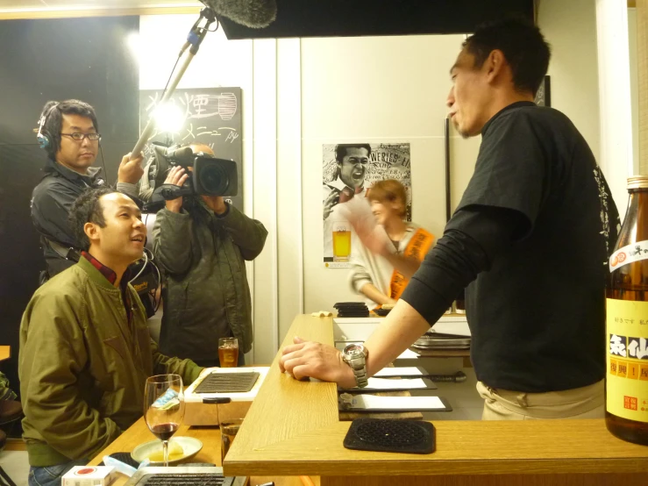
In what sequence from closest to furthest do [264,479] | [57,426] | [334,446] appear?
[334,446] < [264,479] < [57,426]

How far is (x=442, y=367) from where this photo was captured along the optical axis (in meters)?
2.16

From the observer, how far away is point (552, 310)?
0.81m

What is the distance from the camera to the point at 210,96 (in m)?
2.54

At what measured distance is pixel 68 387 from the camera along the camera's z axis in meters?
1.54

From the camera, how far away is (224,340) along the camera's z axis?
1.80 meters

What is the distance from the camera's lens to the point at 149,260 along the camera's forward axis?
2.43m

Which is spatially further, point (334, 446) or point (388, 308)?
point (388, 308)

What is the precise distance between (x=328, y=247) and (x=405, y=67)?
1.06 meters

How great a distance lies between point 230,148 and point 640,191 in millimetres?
2192

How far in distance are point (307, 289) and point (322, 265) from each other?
16 centimetres

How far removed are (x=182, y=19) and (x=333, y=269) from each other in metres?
1.58

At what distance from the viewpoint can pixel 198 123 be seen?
2539mm

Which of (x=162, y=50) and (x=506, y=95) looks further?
(x=162, y=50)

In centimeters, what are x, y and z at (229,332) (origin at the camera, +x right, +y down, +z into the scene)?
(-50, 47, 248)

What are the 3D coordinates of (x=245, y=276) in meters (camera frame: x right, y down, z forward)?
(-0.42, 0.18, 2.54)

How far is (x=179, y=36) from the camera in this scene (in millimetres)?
2566

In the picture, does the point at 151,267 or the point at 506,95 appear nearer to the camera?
the point at 506,95

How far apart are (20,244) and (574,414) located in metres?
2.66

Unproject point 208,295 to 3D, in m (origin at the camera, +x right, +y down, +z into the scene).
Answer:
(-0.60, 0.27, 2.46)

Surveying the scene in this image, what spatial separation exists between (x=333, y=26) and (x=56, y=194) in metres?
1.62

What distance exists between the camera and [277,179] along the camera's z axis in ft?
8.45

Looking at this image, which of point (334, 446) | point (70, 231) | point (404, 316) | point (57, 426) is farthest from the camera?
point (70, 231)
